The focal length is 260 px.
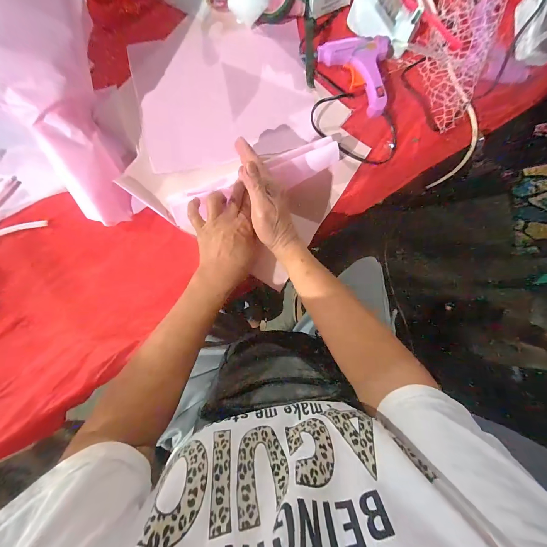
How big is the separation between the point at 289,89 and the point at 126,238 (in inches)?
12.89

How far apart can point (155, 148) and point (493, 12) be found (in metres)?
0.495

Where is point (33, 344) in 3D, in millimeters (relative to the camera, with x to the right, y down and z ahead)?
(-354, 105, 389)

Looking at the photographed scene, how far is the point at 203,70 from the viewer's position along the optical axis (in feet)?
1.273

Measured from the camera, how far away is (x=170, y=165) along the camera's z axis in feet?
1.269

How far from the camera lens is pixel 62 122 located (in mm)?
313

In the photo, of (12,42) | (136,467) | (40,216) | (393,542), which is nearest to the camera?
(393,542)

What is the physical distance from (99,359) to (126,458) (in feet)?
0.697

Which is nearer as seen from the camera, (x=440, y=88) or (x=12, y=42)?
(x=12, y=42)

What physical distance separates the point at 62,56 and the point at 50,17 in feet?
0.102

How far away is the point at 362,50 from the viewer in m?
0.376

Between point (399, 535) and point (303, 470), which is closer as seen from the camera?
point (399, 535)

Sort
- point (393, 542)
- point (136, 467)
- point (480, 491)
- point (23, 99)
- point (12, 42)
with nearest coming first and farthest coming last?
point (393, 542) → point (480, 491) → point (136, 467) → point (12, 42) → point (23, 99)

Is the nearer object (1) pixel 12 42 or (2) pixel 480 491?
(2) pixel 480 491

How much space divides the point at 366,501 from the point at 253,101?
0.479 metres

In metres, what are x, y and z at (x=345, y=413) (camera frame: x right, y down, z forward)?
(0.070, 0.137, 0.258)

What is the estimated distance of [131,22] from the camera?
1.195ft

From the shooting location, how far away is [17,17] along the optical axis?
259mm

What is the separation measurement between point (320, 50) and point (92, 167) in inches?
13.98

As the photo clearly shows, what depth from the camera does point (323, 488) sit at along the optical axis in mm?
195

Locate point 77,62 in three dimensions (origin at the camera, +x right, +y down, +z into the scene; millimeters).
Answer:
(-228, -246, 307)

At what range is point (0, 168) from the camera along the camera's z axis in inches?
14.18

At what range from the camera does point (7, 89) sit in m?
0.286
